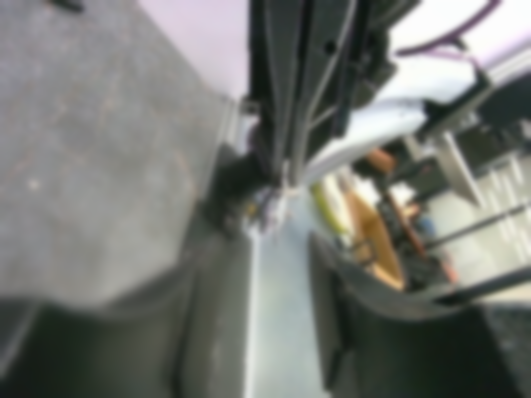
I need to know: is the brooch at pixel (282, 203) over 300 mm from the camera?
No

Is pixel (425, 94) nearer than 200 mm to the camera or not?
No

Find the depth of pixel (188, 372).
Roughly 87 mm

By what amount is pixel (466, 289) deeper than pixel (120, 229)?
Roughly 3591 mm

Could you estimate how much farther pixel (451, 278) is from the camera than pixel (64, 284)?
Roughly 3558 mm

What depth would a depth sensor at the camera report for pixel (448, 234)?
Roughly 4085 mm

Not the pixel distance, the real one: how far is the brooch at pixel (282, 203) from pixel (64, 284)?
Roughly 195 mm

